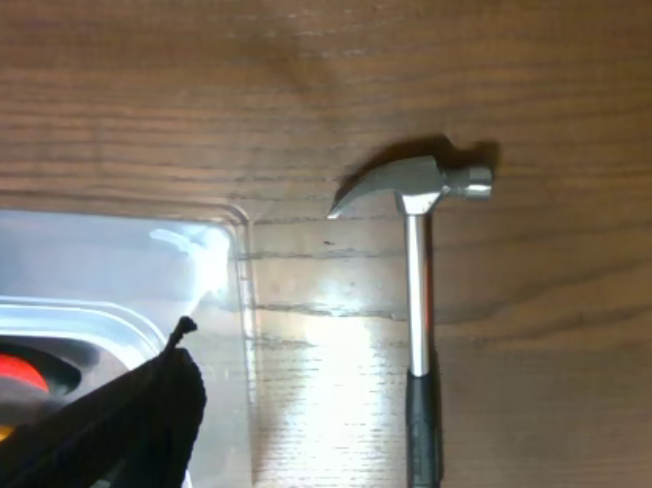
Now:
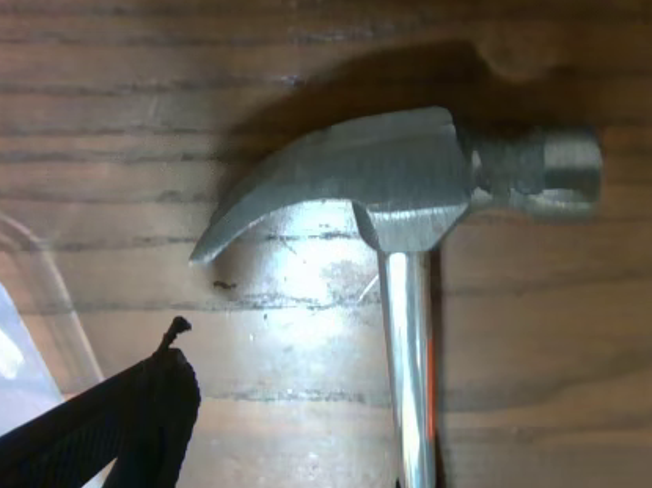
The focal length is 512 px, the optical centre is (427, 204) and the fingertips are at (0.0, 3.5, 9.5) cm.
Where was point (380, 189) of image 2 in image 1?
[406, 185]
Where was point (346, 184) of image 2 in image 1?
[393, 183]
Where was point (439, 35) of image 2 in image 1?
[430, 128]
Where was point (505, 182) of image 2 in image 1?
[455, 183]
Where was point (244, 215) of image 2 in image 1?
[348, 200]
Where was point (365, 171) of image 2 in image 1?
[399, 178]
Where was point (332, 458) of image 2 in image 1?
[371, 359]
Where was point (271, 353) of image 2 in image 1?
[345, 286]
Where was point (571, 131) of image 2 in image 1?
[480, 164]
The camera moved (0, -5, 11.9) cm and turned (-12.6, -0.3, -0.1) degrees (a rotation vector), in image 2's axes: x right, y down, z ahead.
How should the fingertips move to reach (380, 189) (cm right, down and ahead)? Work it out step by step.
Same point in image 1: (406, 185)
Lens distortion: small
Corrected for the turn = (406, 185) rotated by (12.6, 0.3, 0.1) degrees = (408, 69)
Shift in y = 69 - 189 = -120 px
Pixels from centre = 69 - 204 = -135 px
Depth = (focal length * move down - pixels from centre * move ahead) / shift = (512 * (-5) - (-135) * 11.9) / (-120) = (-2560 - (-1606.5)) / (-120) = -953.5 / (-120) = 7.9 cm
Right of the camera = (x - centre x) * depth / focal length = (380 - 427) * 7.9 / 512 = -0.7 cm
Down from the camera = (y - centre y) * depth / focal length = (189 - 204) * 7.9 / 512 = -0.2 cm
Offset = (right, down, depth) - fingertips = (-0.7, -0.2, 7.9) - (0.0, 3.5, 9.5) = (-0.7, -3.7, -1.6) cm
Between the fingers? no
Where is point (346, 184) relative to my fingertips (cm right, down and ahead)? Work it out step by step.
Same point in image 1: (393, 183)
Lens distortion: small
Corrected for the turn = (393, 183) rotated by (12.6, 0.3, 0.1) degrees = (395, 67)
Shift in y = 67 - 184 = -117 px
Pixels from centre = 67 - 204 = -137 px
Depth = (focal length * move down - pixels from centre * move ahead) / shift = (512 * (-5) - (-137) * 11.9) / (-117) = (-2560 - (-1630.3)) / (-117) = -929.7 / (-117) = 7.9 cm
Right of the camera = (x - centre x) * depth / focal length = (346 - 427) * 7.9 / 512 = -1.2 cm
Down from the camera = (y - centre y) * depth / focal length = (184 - 204) * 7.9 / 512 = -0.3 cm
Offset = (right, down, depth) - fingertips = (-1.2, -0.3, 7.9) - (0.0, 3.5, 9.5) = (-1.2, -3.8, -1.6) cm
Between the fingers? no
